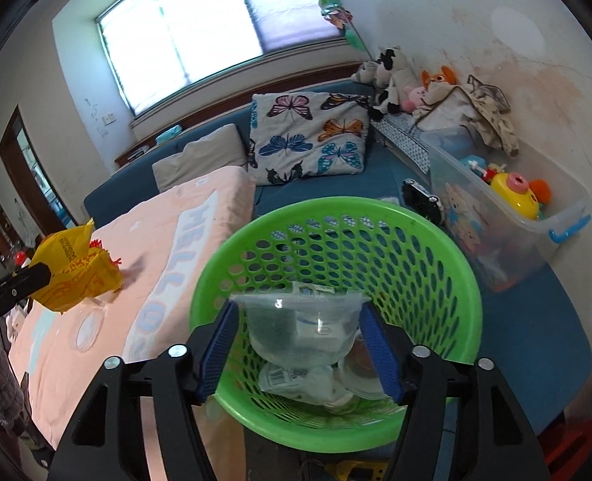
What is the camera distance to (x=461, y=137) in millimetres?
527

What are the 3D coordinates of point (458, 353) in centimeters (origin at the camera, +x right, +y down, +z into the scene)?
(12.5, 8.8, 13.7)

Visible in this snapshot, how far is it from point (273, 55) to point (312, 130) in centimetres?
104.7

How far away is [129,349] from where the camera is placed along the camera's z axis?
0.231 m

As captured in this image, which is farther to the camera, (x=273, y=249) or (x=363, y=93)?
(x=363, y=93)

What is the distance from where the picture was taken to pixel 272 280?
31.1 cm

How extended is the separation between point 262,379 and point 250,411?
98 millimetres

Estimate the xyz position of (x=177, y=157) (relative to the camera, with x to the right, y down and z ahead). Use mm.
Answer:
(-659, -464, 1152)

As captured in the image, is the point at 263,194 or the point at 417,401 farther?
the point at 263,194

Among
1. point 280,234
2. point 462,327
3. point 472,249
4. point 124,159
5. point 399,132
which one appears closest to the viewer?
point 462,327

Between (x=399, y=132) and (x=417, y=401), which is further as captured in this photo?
(x=399, y=132)

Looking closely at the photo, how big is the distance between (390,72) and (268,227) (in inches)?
40.10

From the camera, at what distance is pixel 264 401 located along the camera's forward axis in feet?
0.579

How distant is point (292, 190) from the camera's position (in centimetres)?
99.6

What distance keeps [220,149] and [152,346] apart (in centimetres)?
109.4

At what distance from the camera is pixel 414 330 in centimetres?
26.9

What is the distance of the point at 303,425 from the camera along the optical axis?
0.439 feet

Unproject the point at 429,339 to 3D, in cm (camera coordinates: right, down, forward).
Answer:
(15.1, 11.2, 22.1)

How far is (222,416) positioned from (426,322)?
24.9 centimetres

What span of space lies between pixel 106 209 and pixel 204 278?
173.4cm

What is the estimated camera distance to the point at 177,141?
1197mm

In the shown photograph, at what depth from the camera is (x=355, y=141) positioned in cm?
99.7

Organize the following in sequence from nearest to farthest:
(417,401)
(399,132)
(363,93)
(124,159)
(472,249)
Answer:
1. (417,401)
2. (472,249)
3. (399,132)
4. (363,93)
5. (124,159)
